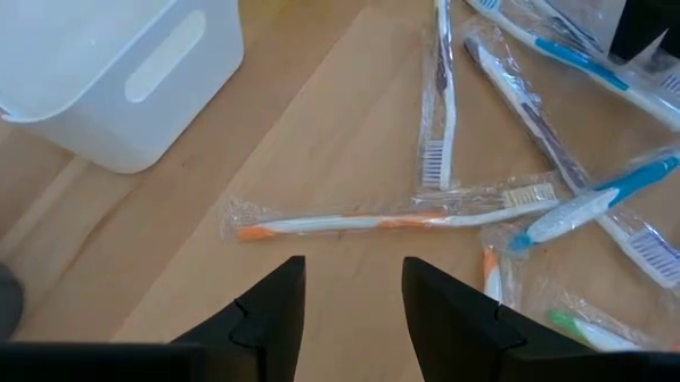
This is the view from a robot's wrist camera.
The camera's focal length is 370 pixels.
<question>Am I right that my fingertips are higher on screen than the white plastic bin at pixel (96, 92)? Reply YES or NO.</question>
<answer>NO</answer>
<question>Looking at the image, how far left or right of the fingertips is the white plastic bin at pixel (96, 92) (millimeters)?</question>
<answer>105 mm to the left</answer>
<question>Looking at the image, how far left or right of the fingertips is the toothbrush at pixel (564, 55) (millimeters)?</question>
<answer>146 mm to the right</answer>
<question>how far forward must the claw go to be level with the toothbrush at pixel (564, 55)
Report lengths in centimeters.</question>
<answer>Approx. 15.6 cm</answer>
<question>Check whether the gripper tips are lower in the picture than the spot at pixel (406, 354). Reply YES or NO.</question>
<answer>NO</answer>
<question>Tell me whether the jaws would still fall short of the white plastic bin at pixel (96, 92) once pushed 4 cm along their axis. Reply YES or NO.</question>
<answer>YES</answer>
